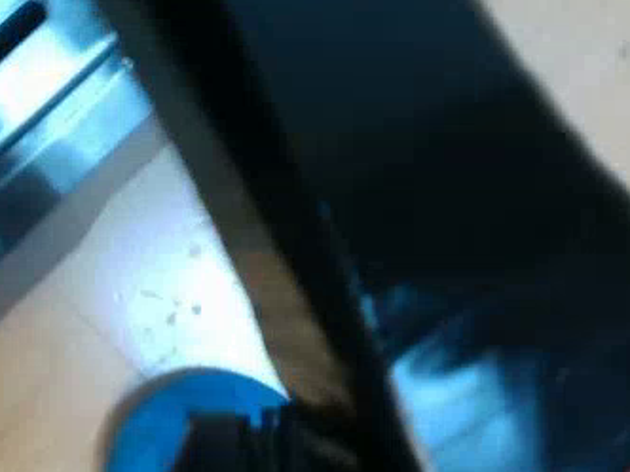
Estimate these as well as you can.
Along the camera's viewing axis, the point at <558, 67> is 12.1in out.
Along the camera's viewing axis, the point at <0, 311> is 9.7in out.
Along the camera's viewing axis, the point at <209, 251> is 10.9in out.
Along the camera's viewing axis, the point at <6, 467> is 10.2in out.
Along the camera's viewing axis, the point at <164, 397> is 10.7in out.
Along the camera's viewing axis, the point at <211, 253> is 10.9in out.
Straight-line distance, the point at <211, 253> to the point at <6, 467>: 2.7in.
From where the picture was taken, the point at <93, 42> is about 8.5in away.
